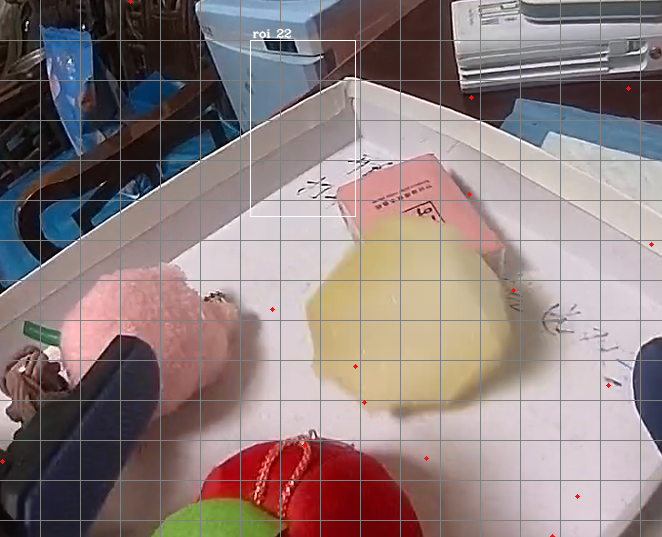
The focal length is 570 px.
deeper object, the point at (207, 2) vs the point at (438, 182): point at (207, 2)
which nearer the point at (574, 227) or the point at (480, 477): point at (480, 477)
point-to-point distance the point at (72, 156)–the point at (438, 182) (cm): 121.2
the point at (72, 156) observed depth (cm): 123.7
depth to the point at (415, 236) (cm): 20.3
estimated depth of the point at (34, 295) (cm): 26.8
